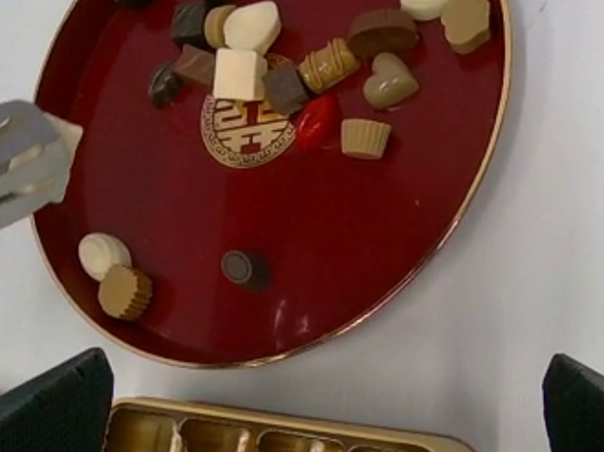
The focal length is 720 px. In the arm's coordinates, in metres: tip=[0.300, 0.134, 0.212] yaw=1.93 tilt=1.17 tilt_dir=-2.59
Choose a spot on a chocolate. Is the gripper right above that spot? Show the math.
Chocolate: at (240, 72)
Where the gripper would land: (512, 424)
Gap right in the picture: about -0.130 m
Gap up in the picture: about 0.191 m
Picture right, in the arm's axes = (cos(yaw), sin(yaw)) = (cos(1.93), sin(1.93)) = (-0.352, 0.936)
Picture up, in the arm's axes = (-sin(yaw), cos(yaw)) = (-0.936, -0.352)
Move = gap right * picture right + gap up * picture up = -0.130 * (-0.352, 0.936) + 0.191 * (-0.936, -0.352) = (-0.133, -0.189) m
Goal = tip + move = (0.300, 0.134) + (-0.133, -0.189) = (0.167, -0.055) m
Distance to move = sqrt((-0.133)^2 + (-0.189)^2) = 0.231 m
Lined up (within 0.02 m)? 0.231 >= 0.02, so no
